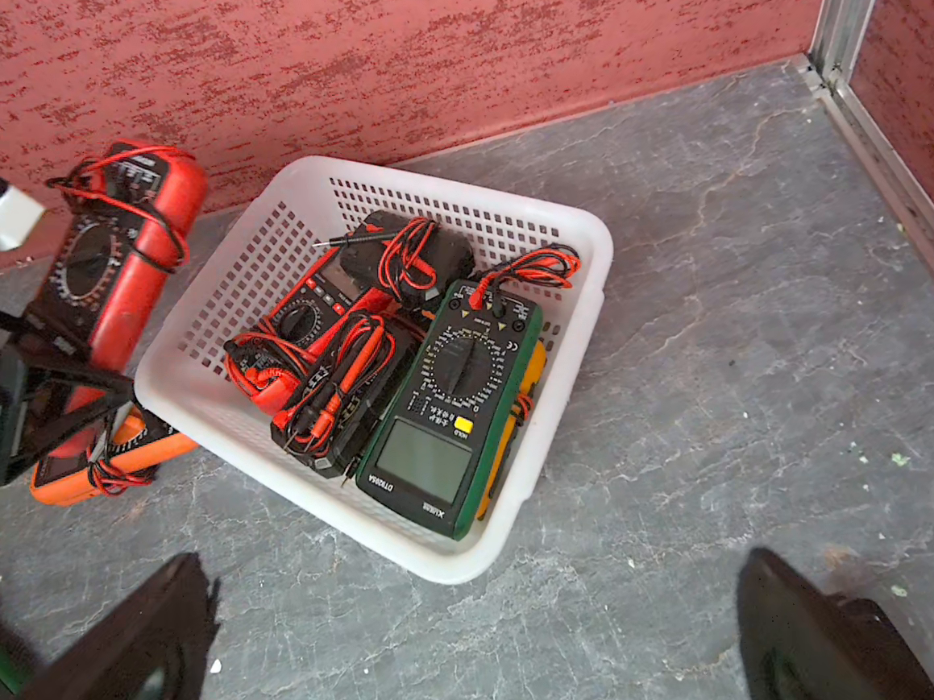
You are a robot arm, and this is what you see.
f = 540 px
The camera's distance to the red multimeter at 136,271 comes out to 33.1 centimeters.
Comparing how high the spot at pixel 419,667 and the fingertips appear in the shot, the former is lower.
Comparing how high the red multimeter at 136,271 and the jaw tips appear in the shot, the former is higher.
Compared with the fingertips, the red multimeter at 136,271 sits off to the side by 20.3 centimeters left.
